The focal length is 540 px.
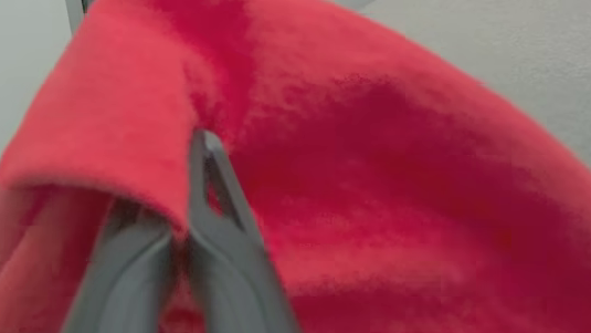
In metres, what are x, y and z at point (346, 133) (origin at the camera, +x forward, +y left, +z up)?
(0.113, -0.010, 0.007)

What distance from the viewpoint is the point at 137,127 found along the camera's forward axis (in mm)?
87

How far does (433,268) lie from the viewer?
11.8 cm

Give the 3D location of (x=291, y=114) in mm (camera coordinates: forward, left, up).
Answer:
(111, 1, 11)

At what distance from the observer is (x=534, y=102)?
1.789 feet

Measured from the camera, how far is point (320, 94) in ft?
0.361

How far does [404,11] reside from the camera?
76.1 centimetres

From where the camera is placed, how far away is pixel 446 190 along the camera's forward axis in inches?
4.50

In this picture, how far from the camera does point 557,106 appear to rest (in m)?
0.542

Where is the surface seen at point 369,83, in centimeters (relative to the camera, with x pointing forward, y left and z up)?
(11.0, -1.4, 1.7)

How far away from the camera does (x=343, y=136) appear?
11.4 cm

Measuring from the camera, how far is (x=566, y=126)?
0.515 metres
